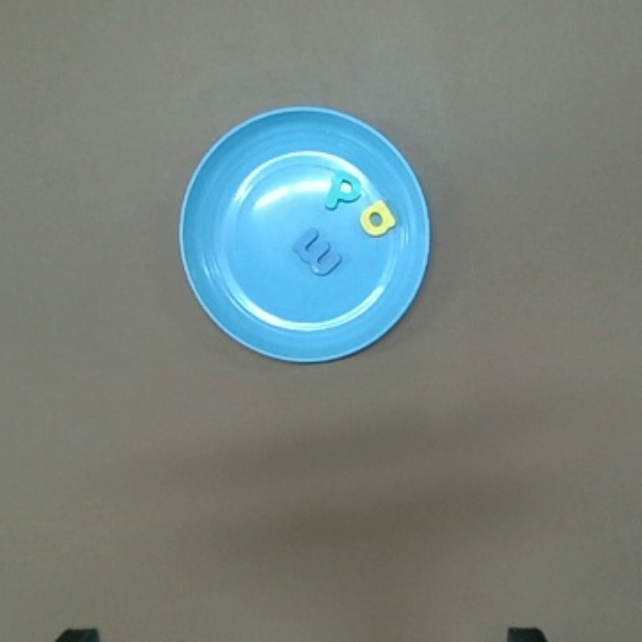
I'm curious how wide the blue plate at 305,226 is.
[A] 1.337 metres
[B] 0.371 metres
[C] 0.195 metres
[D] 0.704 metres
[C]
How far is the blue plate at 305,226 from me, looking through this camera?
[A] 2.673 metres
[B] 0.558 metres
[C] 1.222 metres
[B]
